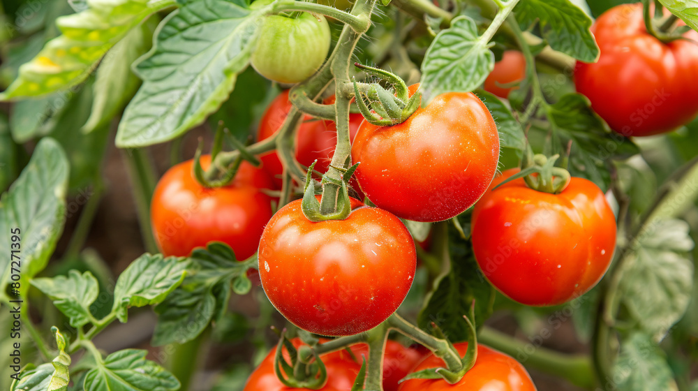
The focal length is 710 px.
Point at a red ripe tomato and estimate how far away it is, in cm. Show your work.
Position in the image: (336, 269)
Edge pixels: (259, 267), (414, 269)
Size in pixels = sqrt((414 - 259)^2 + (269 - 267)^2) = 155 px
True size ≈ 6.2 cm
Depth = focal length * true size / size in pixels = 710 * 6.2 / 155 = 28.4 cm
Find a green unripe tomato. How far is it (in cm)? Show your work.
Position in the image: (291, 47)
Edge pixels: (254, 68), (329, 26)
Size in pixels = sqrt((329 - 254)^2 + (68 - 26)^2) = 86 px
True size ≈ 3.8 cm
Depth = focal length * true size / size in pixels = 710 * 3.8 / 86 = 31.4 cm
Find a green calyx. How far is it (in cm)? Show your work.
Position in the image: (541, 174)
Edge pixels: (497, 185), (569, 179)
Size in pixels = sqrt((569 - 497)^2 + (185 - 179)^2) = 72 px
True size ≈ 3.6 cm
Depth = focal length * true size / size in pixels = 710 * 3.6 / 72 = 35.5 cm
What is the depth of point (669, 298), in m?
0.500
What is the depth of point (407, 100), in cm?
28.9
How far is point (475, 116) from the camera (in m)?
0.290
